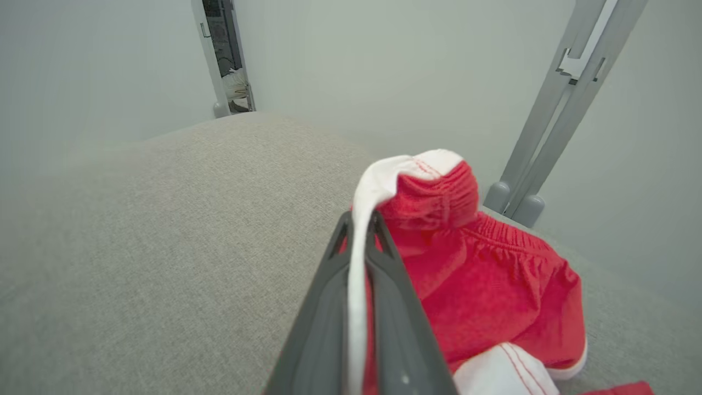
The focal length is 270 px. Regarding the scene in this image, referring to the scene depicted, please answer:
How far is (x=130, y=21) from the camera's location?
0.625m

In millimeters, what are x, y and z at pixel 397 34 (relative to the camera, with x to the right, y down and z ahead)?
(104, -353, 588)

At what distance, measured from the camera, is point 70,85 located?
602 millimetres

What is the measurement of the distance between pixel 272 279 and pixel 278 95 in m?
0.894

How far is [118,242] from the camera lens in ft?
0.838

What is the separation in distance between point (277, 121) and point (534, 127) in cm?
47.3

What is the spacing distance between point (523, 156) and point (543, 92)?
12.3 centimetres

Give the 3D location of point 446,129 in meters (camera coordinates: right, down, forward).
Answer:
(0.217, -0.151, 0.615)

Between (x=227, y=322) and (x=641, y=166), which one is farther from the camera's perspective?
(x=641, y=166)

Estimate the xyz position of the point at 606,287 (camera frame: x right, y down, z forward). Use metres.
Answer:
(0.237, 0.084, 0.242)

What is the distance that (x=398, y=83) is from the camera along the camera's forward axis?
640 millimetres

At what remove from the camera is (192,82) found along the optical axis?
785mm

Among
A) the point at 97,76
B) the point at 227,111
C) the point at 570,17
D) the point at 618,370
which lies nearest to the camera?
the point at 618,370

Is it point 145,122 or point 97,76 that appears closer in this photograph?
point 97,76

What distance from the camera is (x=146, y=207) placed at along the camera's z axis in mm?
294

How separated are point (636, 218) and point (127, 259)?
0.728 meters

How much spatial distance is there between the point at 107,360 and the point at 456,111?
63.6 cm

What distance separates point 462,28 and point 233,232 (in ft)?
1.740

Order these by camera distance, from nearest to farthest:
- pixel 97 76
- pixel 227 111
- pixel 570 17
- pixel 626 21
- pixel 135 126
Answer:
pixel 626 21 → pixel 570 17 → pixel 97 76 → pixel 135 126 → pixel 227 111

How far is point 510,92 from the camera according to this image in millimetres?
495

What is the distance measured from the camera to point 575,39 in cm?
40.3

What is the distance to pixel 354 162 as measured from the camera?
15.07 inches

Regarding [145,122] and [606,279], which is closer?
[606,279]
